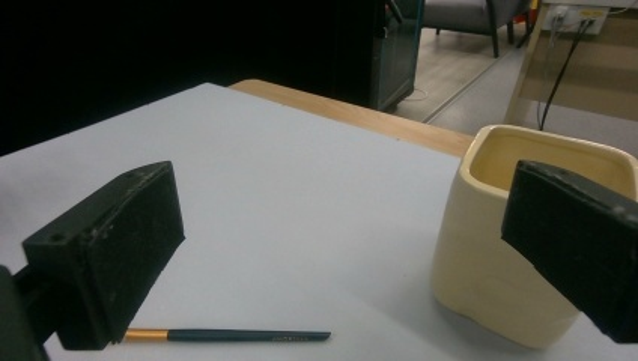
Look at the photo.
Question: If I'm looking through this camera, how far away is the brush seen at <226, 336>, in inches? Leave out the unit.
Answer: 8.6

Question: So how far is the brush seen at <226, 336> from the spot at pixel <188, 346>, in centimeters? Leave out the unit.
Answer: 2.6

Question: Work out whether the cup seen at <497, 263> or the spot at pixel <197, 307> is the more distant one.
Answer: spot at pixel <197, 307>

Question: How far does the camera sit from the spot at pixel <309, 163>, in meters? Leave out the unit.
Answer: 0.391

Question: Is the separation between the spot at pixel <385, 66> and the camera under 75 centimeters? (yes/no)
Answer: No.

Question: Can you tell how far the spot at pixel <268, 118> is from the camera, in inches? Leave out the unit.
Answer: 19.6

